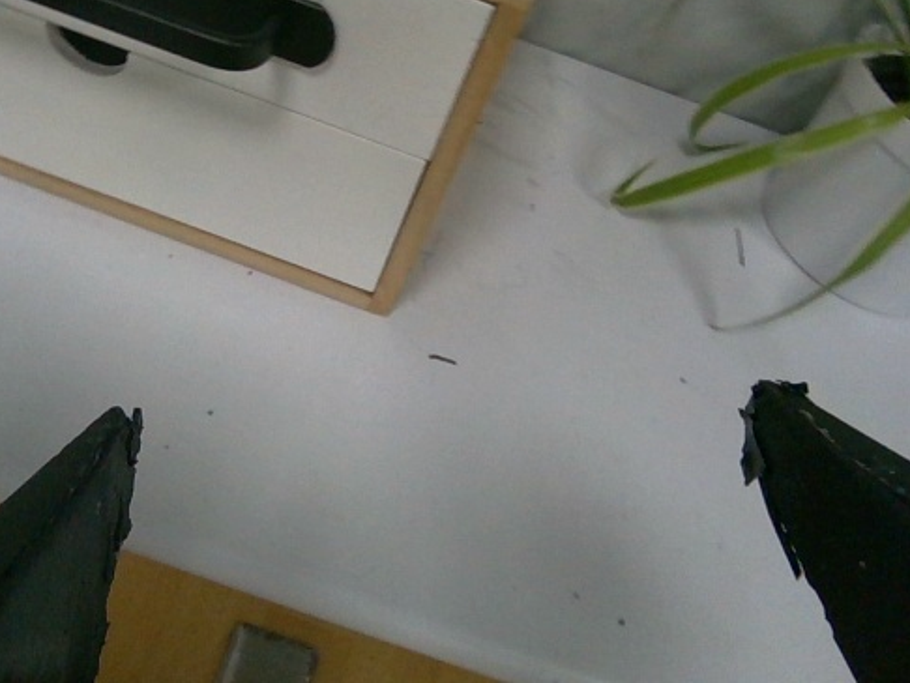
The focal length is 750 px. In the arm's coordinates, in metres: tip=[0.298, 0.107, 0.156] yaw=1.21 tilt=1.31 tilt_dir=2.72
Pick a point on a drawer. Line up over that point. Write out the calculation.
Drawer: at (384, 66)
Going straight down, the gripper lands: below the image
Offset right in the image ≈ 0.024 m
Offset up in the image ≈ 0.207 m
Image right, in the arm's axes = (cos(yaw), sin(yaw)) = (cos(1.21), sin(1.21)) = (0.353, 0.936)
Image up, in the arm's axes = (-sin(yaw), cos(yaw)) = (-0.936, 0.353)
Move = offset right × image right + offset up × image up = 0.024 × (0.353, 0.936) + 0.207 × (-0.936, 0.353) = (-0.185, 0.096) m
Goal = tip + move = (0.298, 0.107) + (-0.185, 0.096) = (0.113, 0.203) m
Distance to move = √((-0.185)² + 0.096²) = 0.208 m
Lined up already (within 0.02 m)? 0.208 ≥ 0.02, so no
